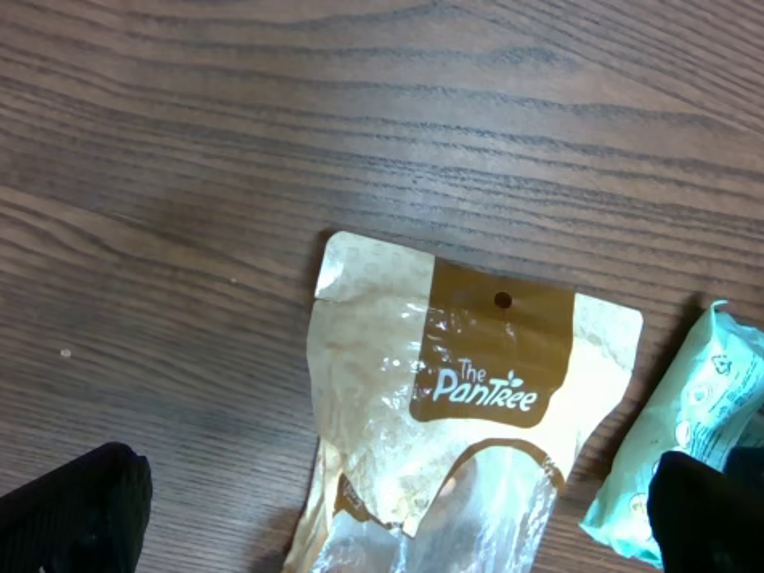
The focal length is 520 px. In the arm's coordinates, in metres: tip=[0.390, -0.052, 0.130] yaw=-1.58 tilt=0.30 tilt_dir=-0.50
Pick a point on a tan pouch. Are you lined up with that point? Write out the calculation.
Tan pouch: pixel (469, 361)
Going straight down, the gripper lands at: (351, 325)
Error right in the picture ≈ 0.046 m
Error up in the picture ≈ -0.016 m
Picture right, in the arm's axes = (cos(yaw), sin(yaw)) = (cos(-1.58), sin(-1.58)) = (-0.009, -1.000)
Picture up, in the arm's axes = (-sin(yaw), cos(yaw)) = (1.000, -0.009)
Move = error right × picture right + error up × picture up = 0.046 × (-0.009, -1.000) + (-0.016) × (1.000, -0.009) = (-0.016, -0.046) m
Goal = tip + move = (0.390, -0.052) + (-0.016, -0.046) = (0.374, -0.098) m
Length of the move = √((-0.016)² + (-0.046)²) = 0.049 m
Lined up (within 0.02 m)? 0.049 ≥ 0.02, so no
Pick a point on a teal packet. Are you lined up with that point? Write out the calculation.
Teal packet: pixel (737, 398)
Going straight down, the gripper lands at: (351, 325)
Error right in the picture ≈ 0.174 m
Error up in the picture ≈ -0.039 m
Picture right, in the arm's axes = (cos(yaw), sin(yaw)) = (cos(-1.58), sin(-1.58)) = (-0.009, -1.000)
Picture up, in the arm's axes = (-sin(yaw), cos(yaw)) = (1.000, -0.009)
Move = error right × picture right + error up × picture up = 0.174 × (-0.009, -1.000) + (-0.039) × (1.000, -0.009) = (-0.041, -0.174) m
Goal = tip + move = (0.390, -0.052) + (-0.041, -0.174) = (0.349, -0.226) m
Length of the move = √((-0.041)² + (-0.174)²) = 0.179 m
Lined up (within 0.02 m)? 0.179 ≥ 0.02, so no
